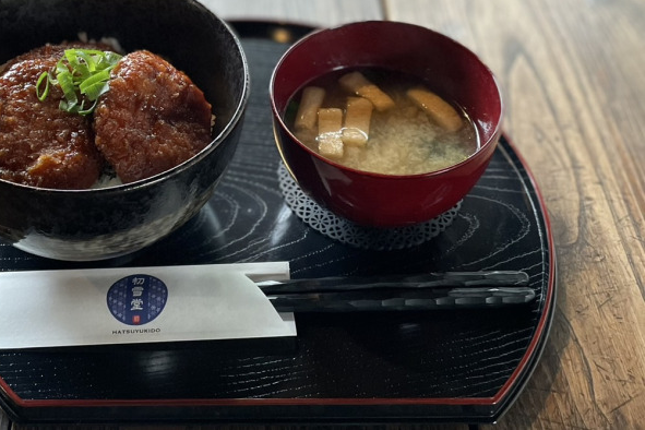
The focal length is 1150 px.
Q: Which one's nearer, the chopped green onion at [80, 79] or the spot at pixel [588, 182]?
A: Looks like the chopped green onion at [80, 79].
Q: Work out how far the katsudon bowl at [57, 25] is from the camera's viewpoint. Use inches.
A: Looks like 23.2 inches.
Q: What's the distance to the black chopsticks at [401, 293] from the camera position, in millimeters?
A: About 524 millimeters.
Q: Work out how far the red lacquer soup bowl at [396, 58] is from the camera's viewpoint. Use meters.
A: The camera is 0.596 meters from the red lacquer soup bowl at [396, 58].
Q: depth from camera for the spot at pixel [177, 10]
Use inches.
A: 22.8 inches or so.
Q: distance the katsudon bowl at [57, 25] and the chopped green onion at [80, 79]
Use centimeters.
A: About 6.8 centimeters.
